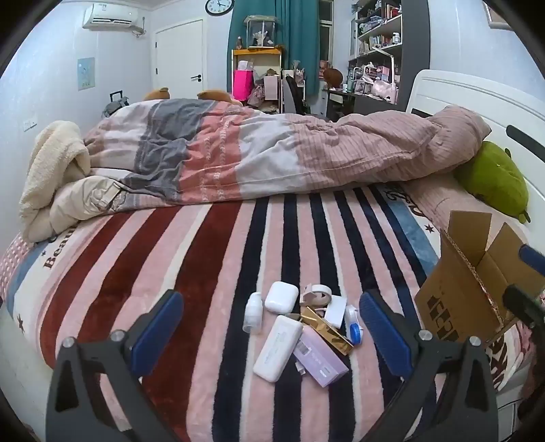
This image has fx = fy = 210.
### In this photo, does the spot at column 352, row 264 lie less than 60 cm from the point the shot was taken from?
yes

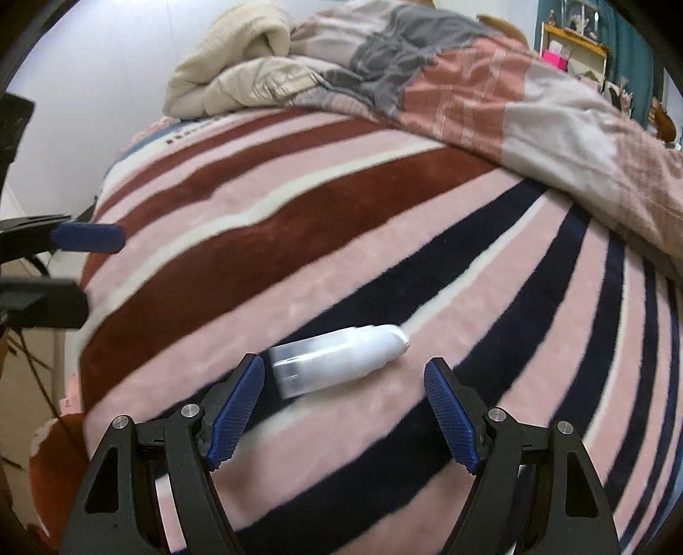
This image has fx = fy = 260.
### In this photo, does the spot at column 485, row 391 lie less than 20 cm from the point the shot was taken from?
yes

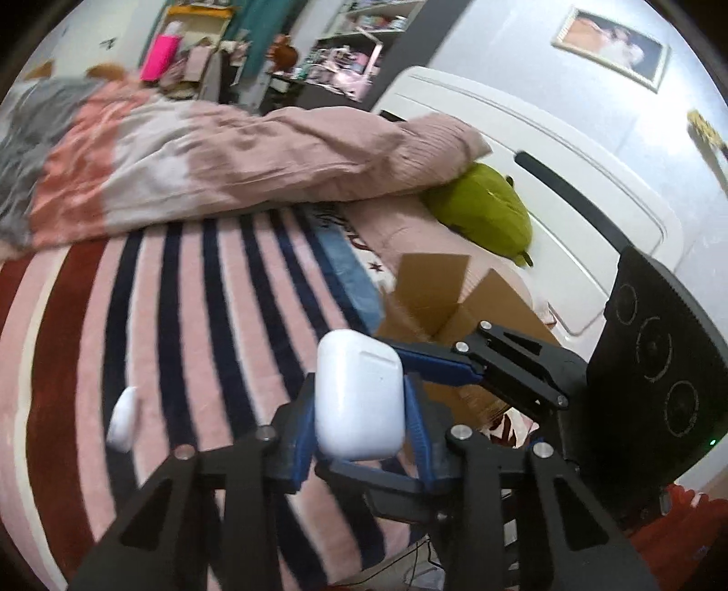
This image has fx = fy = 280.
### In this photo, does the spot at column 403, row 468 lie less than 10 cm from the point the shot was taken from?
no

